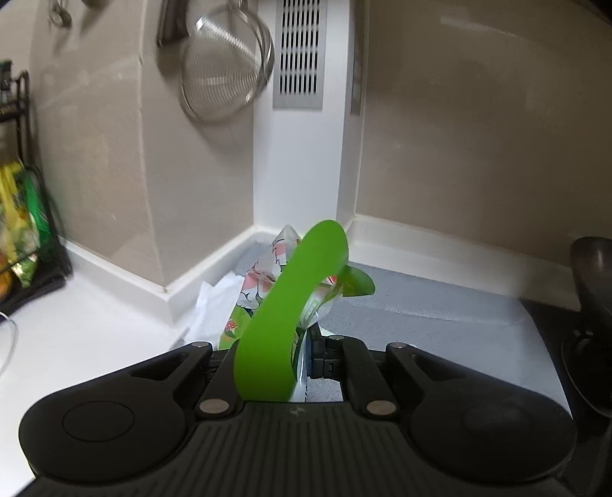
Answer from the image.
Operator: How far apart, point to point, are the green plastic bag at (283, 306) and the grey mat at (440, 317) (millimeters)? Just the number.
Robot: 369
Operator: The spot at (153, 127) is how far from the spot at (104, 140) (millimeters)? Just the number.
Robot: 81
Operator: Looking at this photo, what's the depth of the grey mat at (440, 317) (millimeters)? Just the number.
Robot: 364
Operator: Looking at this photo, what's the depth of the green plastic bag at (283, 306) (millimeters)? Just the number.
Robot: 66
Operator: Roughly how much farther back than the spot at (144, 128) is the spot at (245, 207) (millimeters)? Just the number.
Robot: 220
